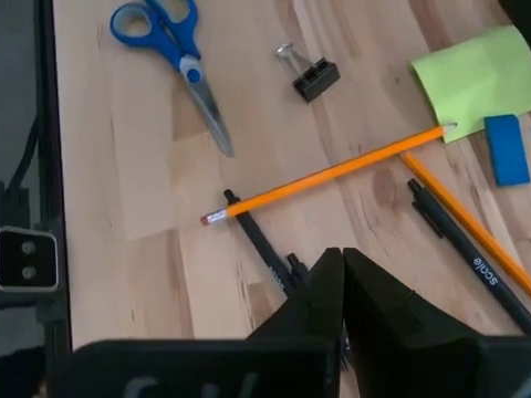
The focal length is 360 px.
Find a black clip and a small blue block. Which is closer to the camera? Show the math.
Black clip: at (311, 75), depth ≈ 27.6 cm
Small blue block: at (509, 148), depth ≈ 23.5 cm
Comparison: 23.5 < 27.6
Answer: small blue block
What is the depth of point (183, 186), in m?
0.277
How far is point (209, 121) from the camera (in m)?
0.288
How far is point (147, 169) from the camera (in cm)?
28.7
